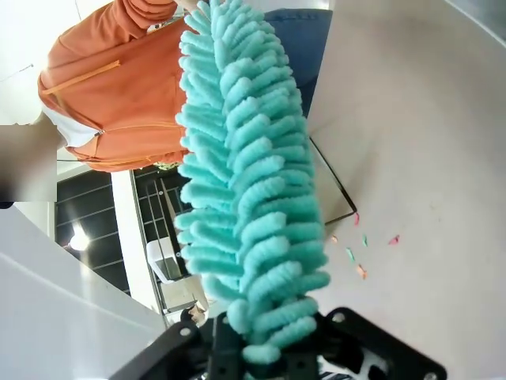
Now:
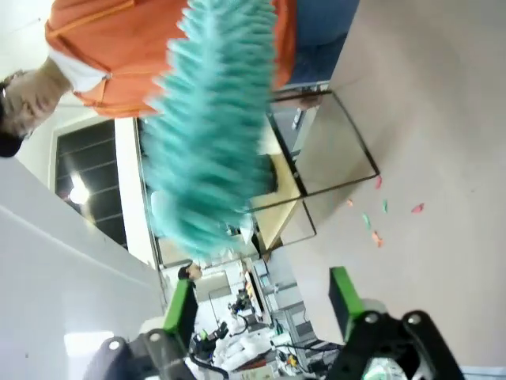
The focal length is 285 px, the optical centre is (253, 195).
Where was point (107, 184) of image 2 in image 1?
[106, 231]
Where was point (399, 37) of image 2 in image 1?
[361, 80]
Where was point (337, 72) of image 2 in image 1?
[310, 117]
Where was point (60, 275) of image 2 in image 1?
[64, 321]
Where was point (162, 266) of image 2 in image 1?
[166, 310]
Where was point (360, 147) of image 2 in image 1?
[337, 187]
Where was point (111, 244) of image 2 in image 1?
[114, 290]
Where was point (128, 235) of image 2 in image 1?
[130, 281]
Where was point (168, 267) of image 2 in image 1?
[172, 311]
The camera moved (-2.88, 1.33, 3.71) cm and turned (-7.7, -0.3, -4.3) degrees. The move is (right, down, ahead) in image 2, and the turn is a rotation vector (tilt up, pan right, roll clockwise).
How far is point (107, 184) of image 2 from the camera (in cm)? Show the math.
Match in image 1: (106, 231)
Lens distortion: too large to triangulate
Depth by eye ≈ 578.7 cm
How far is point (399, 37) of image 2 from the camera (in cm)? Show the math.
Match in image 1: (361, 80)
Lens distortion: too large to triangulate
Depth by eye ≈ 32.6 cm
